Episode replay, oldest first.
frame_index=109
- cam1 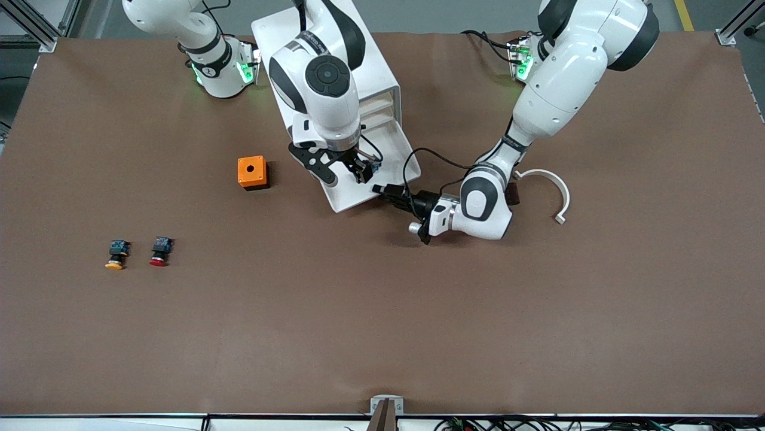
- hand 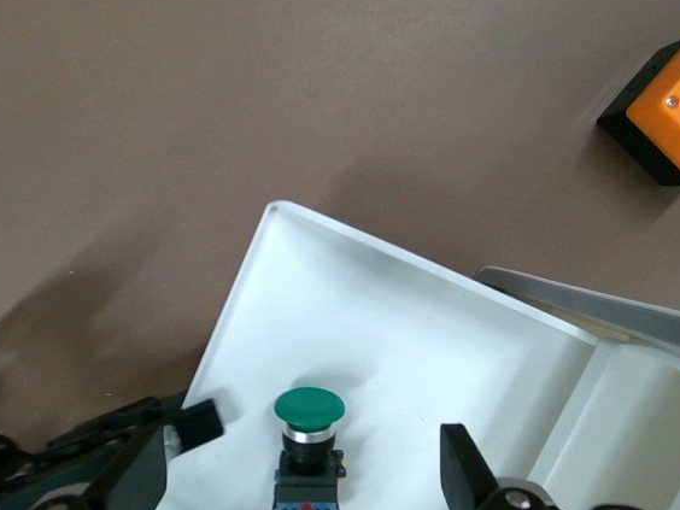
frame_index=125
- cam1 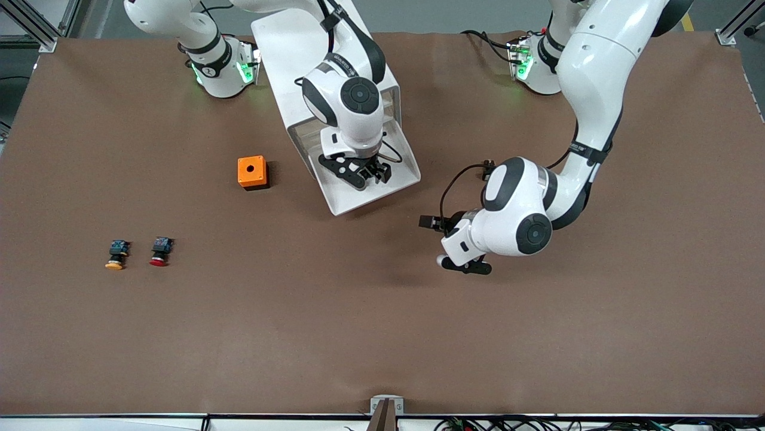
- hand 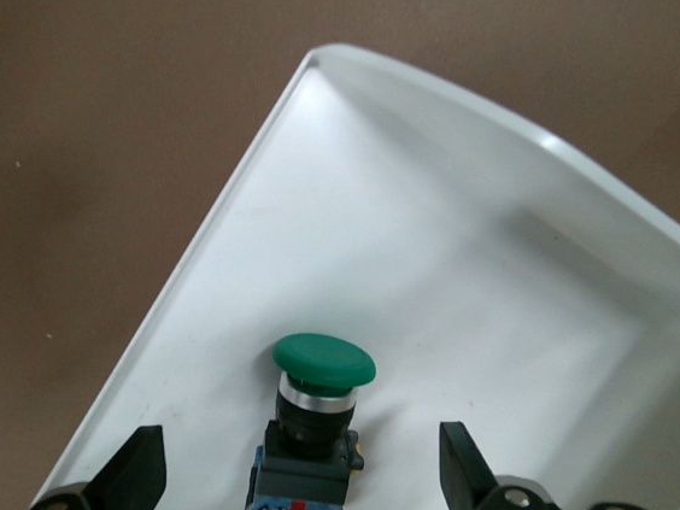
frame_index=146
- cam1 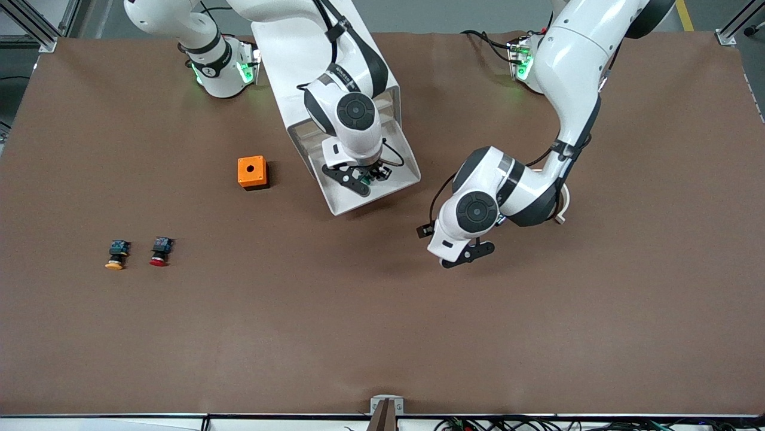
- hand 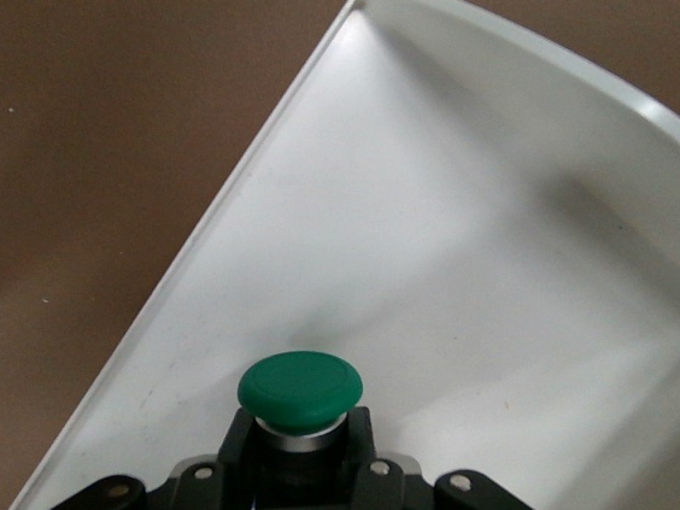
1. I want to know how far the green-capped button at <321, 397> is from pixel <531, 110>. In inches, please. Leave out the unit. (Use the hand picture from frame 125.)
8.0
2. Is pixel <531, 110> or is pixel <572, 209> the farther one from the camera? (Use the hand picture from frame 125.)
pixel <531, 110>
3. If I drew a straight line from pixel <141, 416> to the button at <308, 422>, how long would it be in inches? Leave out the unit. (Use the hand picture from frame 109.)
4.3
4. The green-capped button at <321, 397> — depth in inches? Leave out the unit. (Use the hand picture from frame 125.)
6.4
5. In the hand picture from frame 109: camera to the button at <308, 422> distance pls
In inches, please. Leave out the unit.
9.4
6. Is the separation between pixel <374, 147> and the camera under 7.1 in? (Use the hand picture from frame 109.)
no
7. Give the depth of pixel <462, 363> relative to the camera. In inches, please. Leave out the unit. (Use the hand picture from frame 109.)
10.8
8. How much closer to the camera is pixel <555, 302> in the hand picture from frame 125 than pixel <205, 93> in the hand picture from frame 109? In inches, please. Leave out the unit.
4.9
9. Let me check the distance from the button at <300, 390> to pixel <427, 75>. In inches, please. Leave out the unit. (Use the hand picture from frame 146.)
4.2
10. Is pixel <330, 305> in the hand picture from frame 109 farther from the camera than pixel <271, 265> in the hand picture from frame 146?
yes
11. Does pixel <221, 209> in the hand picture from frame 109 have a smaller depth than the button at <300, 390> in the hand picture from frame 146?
no
